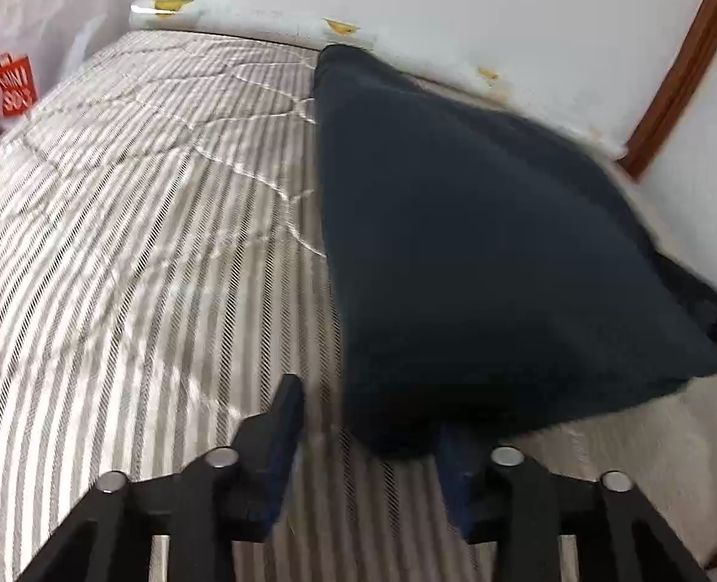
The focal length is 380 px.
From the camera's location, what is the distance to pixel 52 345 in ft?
0.385

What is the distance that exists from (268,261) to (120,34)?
0.480 metres

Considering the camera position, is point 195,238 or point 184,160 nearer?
point 195,238

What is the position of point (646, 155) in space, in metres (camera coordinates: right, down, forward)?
(0.645, -0.302, 0.638)

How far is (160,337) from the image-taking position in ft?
0.455

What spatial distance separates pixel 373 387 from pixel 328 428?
47mm

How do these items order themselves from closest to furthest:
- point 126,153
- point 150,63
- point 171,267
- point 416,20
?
point 171,267
point 126,153
point 150,63
point 416,20

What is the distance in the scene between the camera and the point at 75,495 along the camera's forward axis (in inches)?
3.42

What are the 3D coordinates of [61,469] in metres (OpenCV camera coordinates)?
(-0.102, 0.062, 0.091)

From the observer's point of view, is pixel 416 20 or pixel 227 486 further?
pixel 416 20

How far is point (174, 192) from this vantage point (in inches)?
7.64

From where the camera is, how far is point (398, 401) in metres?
0.100

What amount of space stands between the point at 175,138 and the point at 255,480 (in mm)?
238

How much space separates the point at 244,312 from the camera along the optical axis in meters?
0.160

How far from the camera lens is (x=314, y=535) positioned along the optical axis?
0.361 ft

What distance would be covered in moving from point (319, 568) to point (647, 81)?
94.2 centimetres

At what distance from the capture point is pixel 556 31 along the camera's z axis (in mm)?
482

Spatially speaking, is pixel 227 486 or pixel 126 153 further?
pixel 126 153

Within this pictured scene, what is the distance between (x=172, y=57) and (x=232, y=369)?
1.204ft

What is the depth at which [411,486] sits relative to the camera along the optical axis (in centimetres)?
13.1

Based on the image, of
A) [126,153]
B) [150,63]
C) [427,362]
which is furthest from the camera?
[150,63]

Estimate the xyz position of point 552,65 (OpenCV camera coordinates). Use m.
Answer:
(0.348, -0.404, 0.533)

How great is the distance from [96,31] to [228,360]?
519 mm
